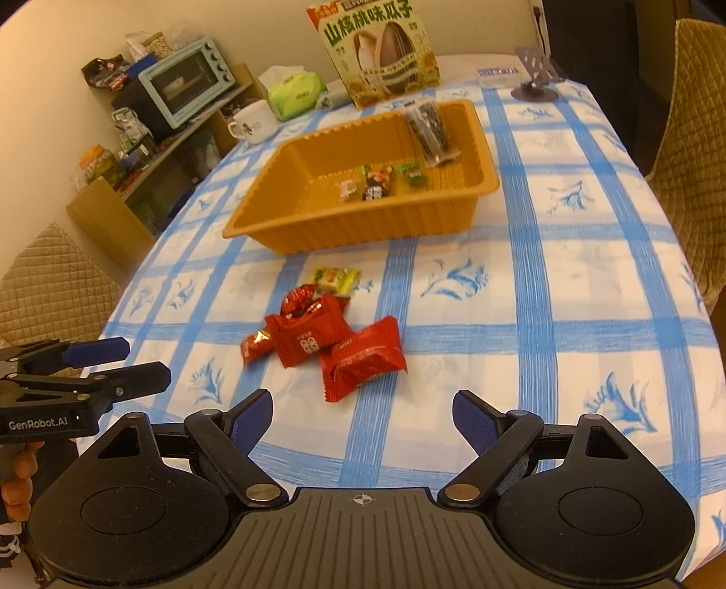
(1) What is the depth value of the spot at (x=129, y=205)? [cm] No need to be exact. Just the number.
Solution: 114
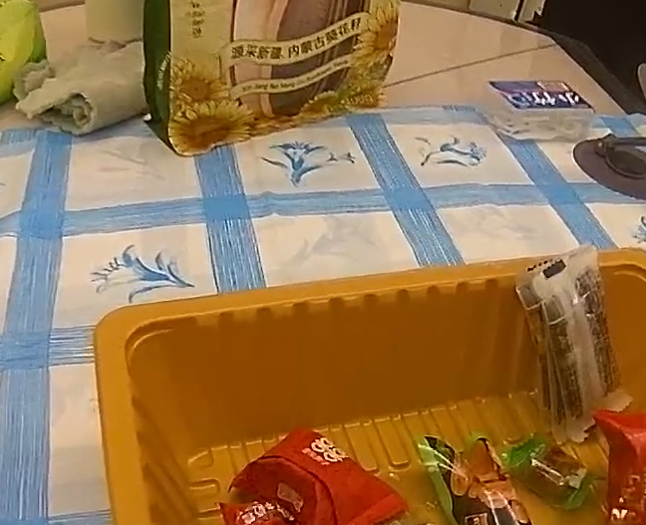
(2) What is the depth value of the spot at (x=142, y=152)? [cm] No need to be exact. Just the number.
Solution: 52
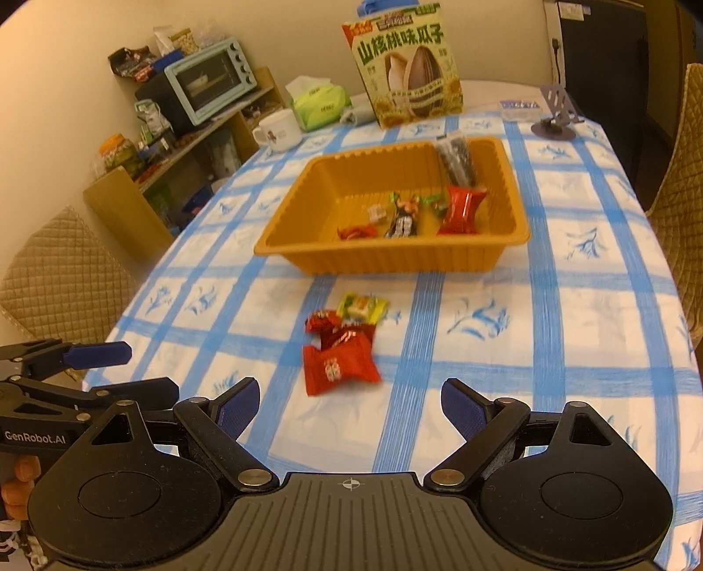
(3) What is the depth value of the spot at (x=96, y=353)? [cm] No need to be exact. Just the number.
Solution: 19
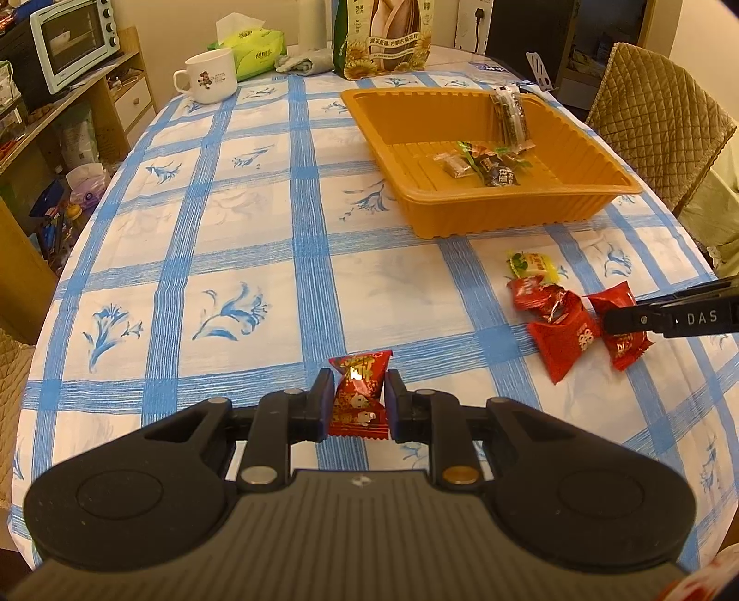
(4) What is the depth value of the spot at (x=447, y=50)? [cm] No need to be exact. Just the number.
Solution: 72
